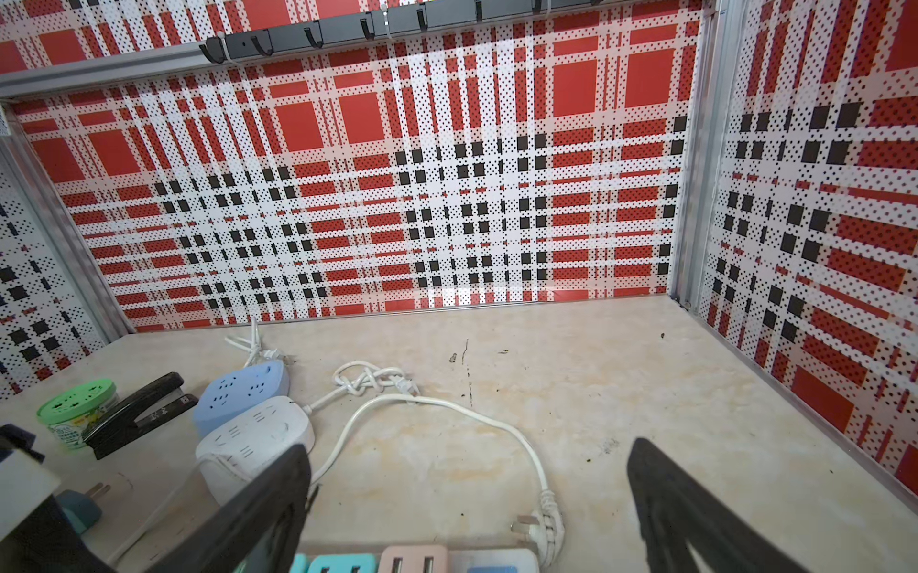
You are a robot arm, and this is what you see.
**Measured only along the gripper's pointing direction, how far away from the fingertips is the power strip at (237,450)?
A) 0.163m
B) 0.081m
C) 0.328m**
A)

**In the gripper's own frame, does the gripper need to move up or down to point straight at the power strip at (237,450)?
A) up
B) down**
B)

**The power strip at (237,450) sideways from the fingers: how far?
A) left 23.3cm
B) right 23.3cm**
A)

